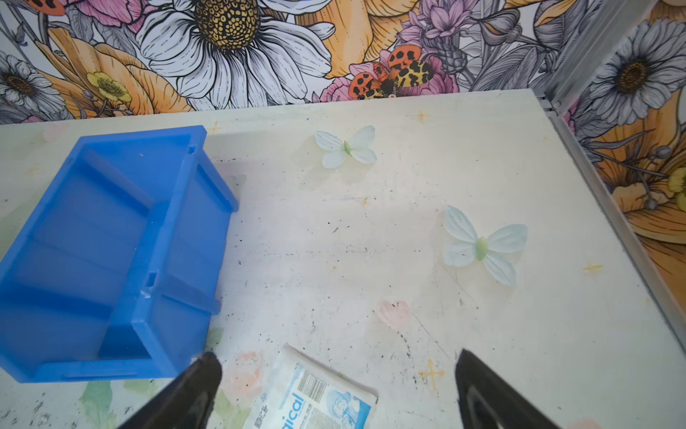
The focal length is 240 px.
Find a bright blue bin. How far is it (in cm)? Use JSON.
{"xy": [110, 265], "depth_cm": 30.0}
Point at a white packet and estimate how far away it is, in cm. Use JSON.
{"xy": [306, 398], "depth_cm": 24.2}
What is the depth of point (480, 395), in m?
0.076
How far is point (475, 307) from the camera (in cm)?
27.4
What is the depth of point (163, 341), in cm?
20.0
